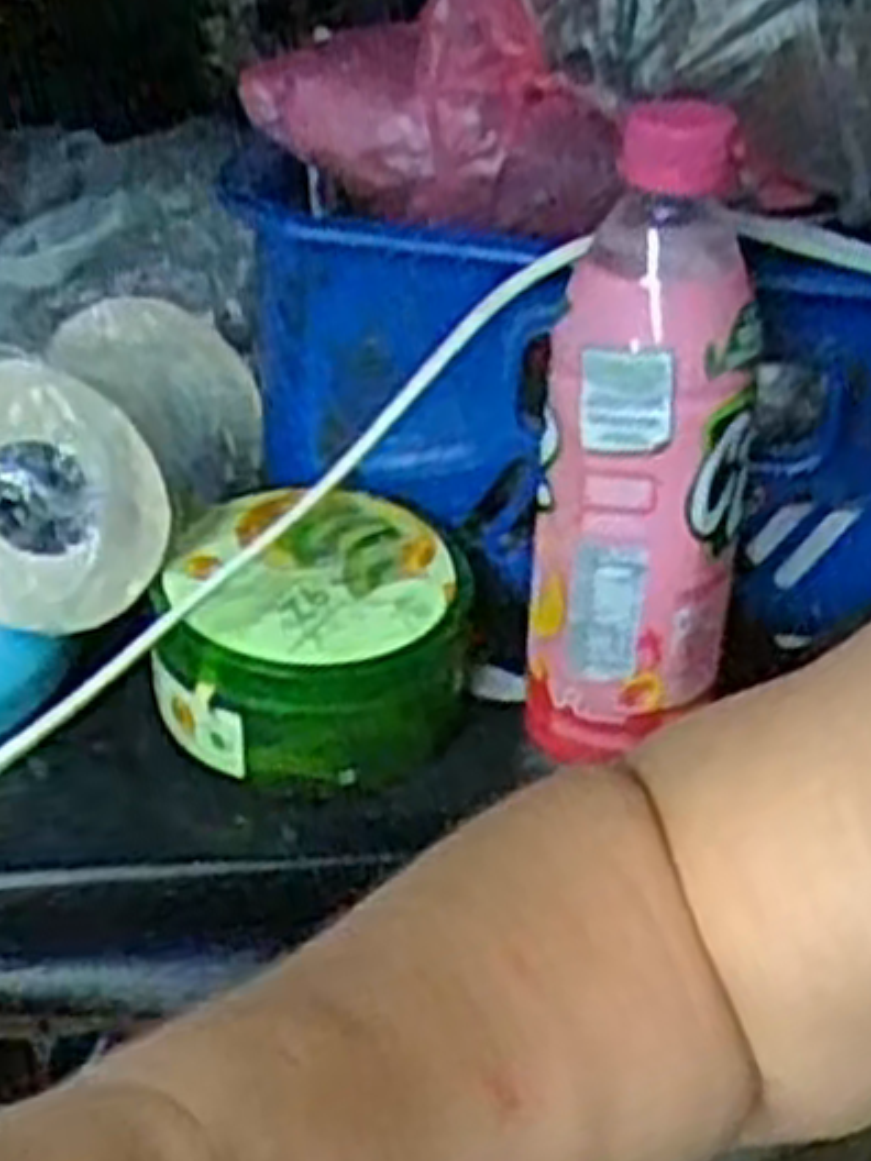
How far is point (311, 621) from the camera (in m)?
0.55
